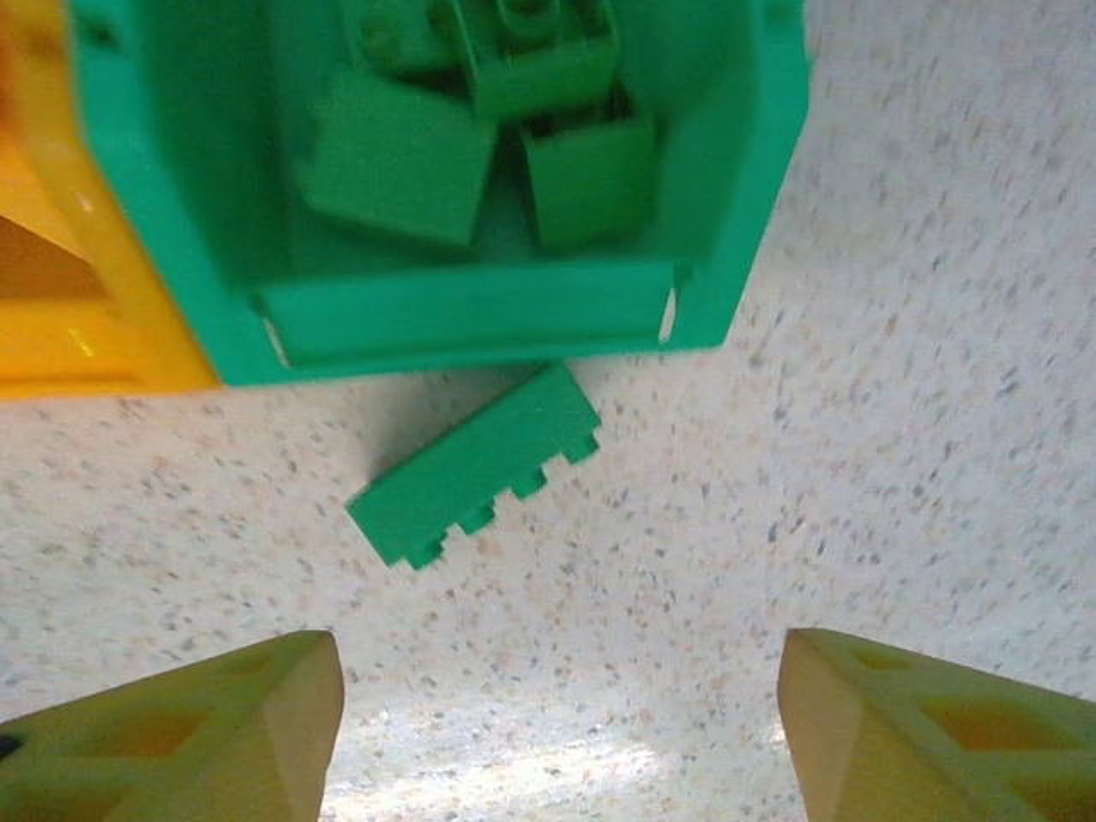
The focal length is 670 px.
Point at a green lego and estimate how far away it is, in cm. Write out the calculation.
Pixel: (497, 452)
Edges: (371, 542), (586, 399)
Size in pixels = sqrt((586 - 371)**2 + (542 - 399)**2) = 258 px
Real size ~ 6.3 cm
Depth = focal length * real size / size in pixels = 670 * 6.3 / 258 = 16.4 cm
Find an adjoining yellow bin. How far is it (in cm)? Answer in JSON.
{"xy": [93, 324], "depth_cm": 14.2}
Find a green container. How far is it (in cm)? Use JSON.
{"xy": [199, 89], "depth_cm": 12.6}
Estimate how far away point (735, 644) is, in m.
0.20
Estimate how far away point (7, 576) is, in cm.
18.6
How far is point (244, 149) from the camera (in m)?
0.15
